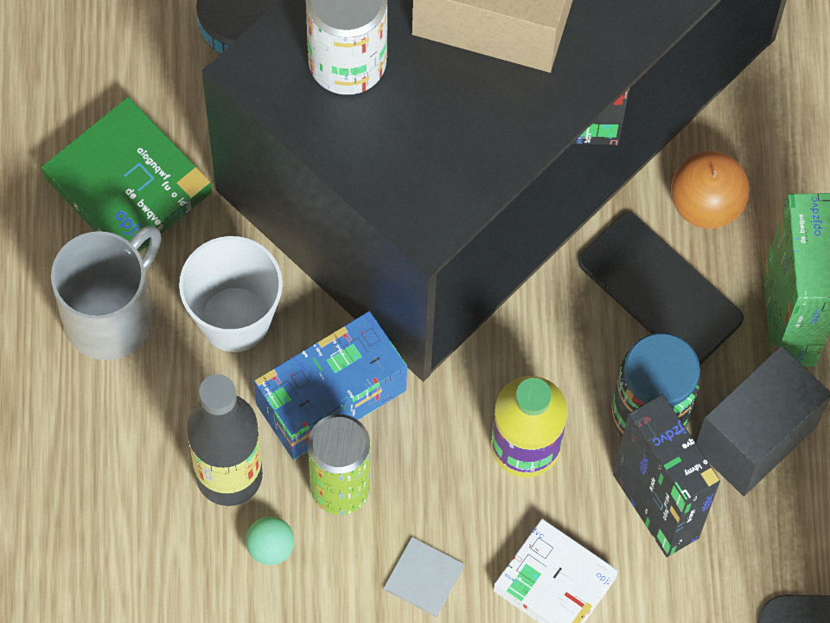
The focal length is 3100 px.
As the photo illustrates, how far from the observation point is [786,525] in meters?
2.755

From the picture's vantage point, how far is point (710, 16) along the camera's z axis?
2914mm

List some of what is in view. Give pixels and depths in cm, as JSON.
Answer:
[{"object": "ball", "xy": [270, 541], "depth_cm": 269.9}]

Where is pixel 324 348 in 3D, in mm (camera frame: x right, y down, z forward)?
(-80, 32, 2731)

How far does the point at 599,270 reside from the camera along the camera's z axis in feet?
9.273

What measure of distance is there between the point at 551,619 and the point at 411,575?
13.1cm

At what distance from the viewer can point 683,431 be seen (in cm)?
259.7

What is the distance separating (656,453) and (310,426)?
0.318m

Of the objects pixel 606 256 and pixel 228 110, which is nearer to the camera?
pixel 228 110

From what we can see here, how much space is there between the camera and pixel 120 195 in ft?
9.270

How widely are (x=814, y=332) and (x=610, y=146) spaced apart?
0.283 m

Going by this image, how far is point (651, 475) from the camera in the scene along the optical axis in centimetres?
263.9

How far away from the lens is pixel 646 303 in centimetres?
281.6

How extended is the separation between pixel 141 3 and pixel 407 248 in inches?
19.90

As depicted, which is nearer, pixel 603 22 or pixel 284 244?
pixel 603 22

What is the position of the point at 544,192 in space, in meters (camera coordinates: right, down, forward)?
(0.119, -0.109, 2.850)

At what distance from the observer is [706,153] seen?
9.240ft
